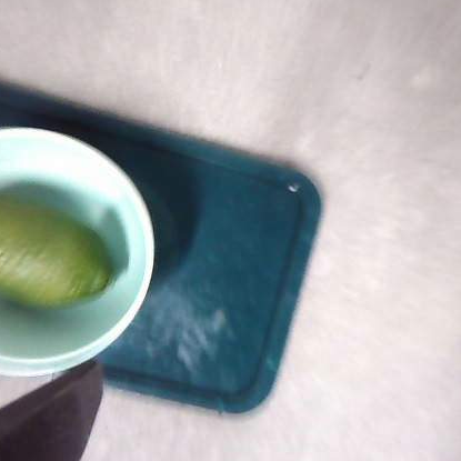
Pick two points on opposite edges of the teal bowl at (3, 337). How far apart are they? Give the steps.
Actual size ≈ 12.3 cm
Edges: (37, 129), (37, 374)
Apparent size = 374 - 129 = 245 px
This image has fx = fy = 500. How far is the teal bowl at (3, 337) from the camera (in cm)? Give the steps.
Distance from the camera = focal length * actual size / apparent size = 500 * 12.3 / 245 = 25.1 cm
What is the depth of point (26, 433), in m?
0.09
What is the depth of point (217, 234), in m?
0.31
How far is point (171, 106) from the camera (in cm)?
30.3
